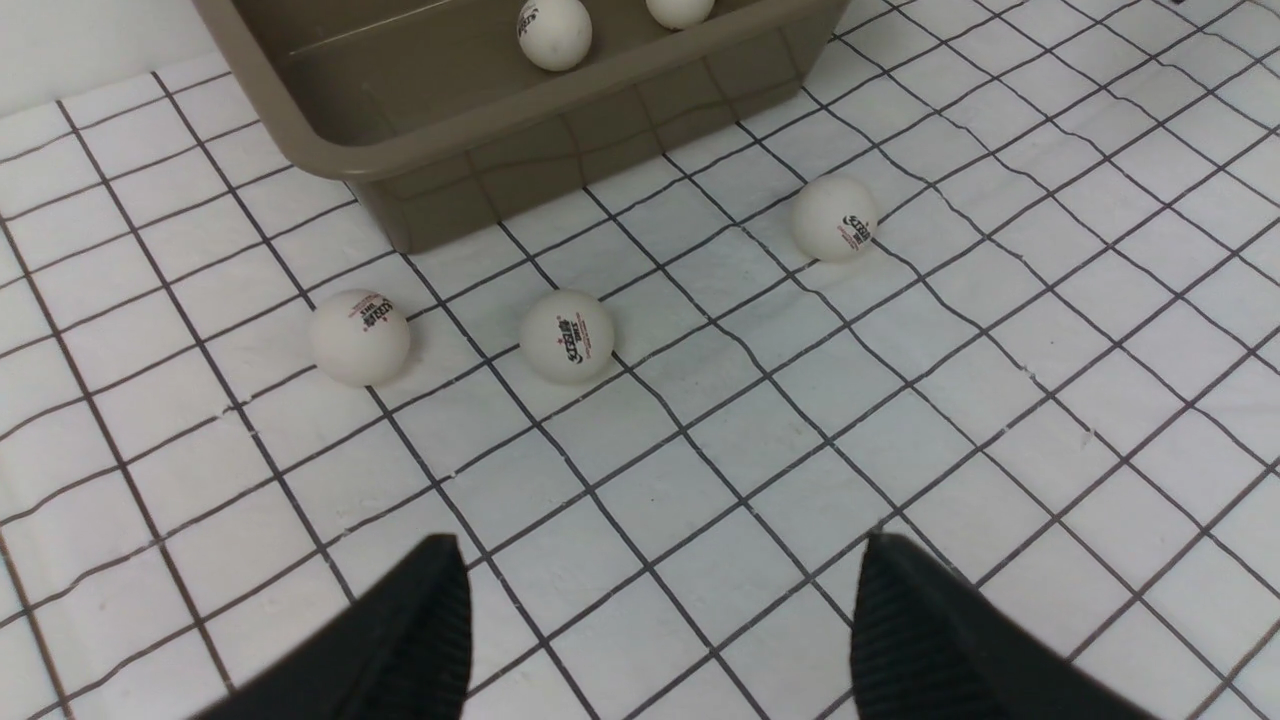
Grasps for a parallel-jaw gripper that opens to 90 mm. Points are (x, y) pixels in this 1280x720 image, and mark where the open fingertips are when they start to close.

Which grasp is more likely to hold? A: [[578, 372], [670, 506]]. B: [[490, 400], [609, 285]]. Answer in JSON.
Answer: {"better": "B", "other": "finger_hits_object"}

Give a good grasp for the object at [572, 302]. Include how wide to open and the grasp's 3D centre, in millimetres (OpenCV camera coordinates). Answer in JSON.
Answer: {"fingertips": [[498, 356], [636, 352]], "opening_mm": 60, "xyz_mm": [-33, -8, 391]}

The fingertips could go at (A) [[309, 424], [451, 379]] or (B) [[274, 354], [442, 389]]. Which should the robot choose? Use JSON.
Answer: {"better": "B", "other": "slips"}

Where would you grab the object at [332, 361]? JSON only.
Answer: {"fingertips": [[296, 376], [434, 334]]}

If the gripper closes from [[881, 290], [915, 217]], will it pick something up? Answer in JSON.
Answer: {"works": false, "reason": "misses"}

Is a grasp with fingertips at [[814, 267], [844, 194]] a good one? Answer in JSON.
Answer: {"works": true}

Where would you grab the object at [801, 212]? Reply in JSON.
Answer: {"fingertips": [[772, 246], [886, 213]]}

